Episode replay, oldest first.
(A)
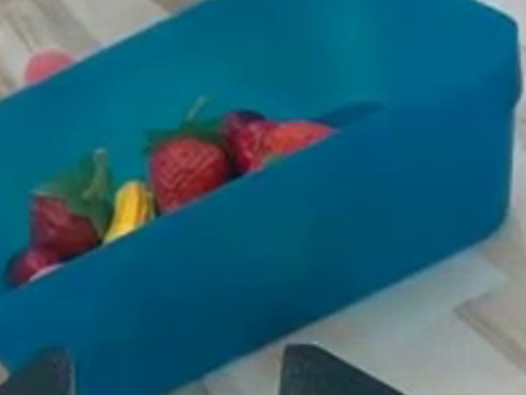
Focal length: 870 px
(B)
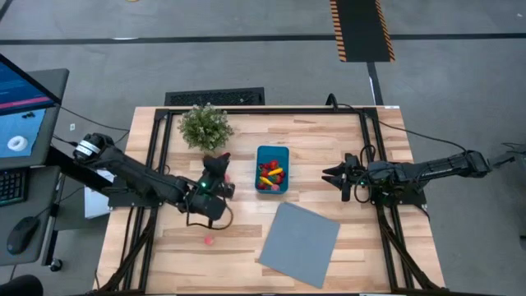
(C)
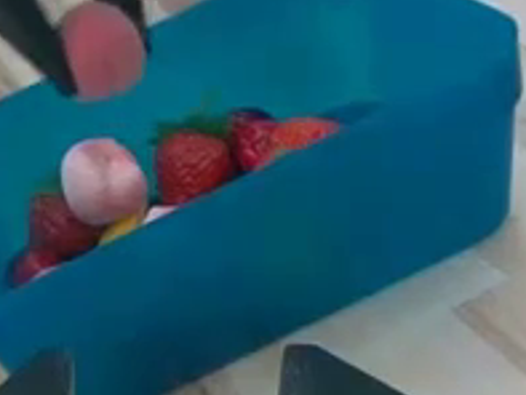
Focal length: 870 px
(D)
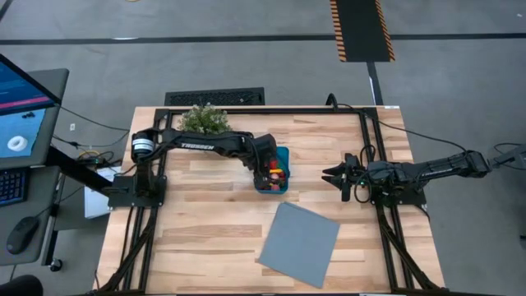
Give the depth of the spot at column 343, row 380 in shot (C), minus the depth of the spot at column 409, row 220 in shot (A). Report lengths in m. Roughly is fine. -0.18 metres
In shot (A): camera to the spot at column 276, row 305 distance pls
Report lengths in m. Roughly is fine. around 0.28 metres
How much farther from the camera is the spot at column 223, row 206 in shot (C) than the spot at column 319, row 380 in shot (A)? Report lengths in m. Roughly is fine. 0.15 metres
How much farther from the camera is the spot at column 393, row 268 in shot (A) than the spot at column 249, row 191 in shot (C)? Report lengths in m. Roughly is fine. 0.04 metres
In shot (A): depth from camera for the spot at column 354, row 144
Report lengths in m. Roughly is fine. around 0.25 metres
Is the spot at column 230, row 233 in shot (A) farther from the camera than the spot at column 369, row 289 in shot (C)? no
